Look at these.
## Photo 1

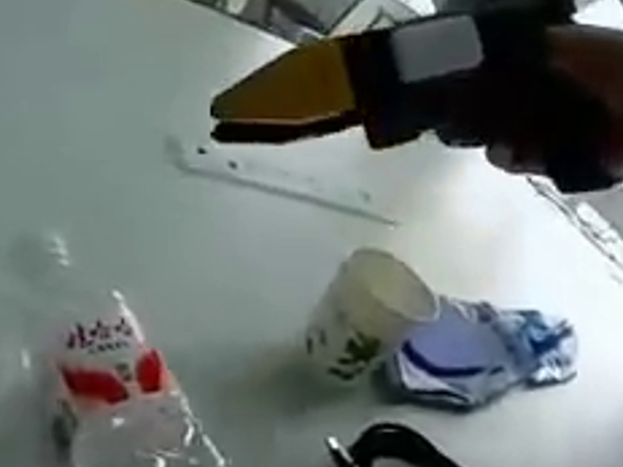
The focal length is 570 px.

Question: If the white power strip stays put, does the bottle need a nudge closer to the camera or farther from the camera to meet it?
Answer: farther

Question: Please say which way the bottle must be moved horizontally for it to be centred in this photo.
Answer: right

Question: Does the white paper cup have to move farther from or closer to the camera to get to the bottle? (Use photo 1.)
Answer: closer

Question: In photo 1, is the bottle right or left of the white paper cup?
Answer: left

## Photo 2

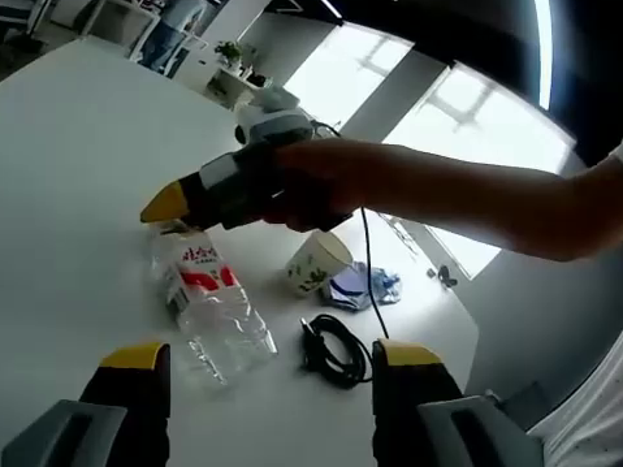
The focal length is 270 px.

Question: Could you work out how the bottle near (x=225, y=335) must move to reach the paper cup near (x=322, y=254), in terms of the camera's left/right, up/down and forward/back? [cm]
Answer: right 9.7 cm, up 4.7 cm and forward 13.4 cm

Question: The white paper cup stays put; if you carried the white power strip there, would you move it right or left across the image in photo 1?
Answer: right

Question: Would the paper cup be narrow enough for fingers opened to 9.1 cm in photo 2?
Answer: yep

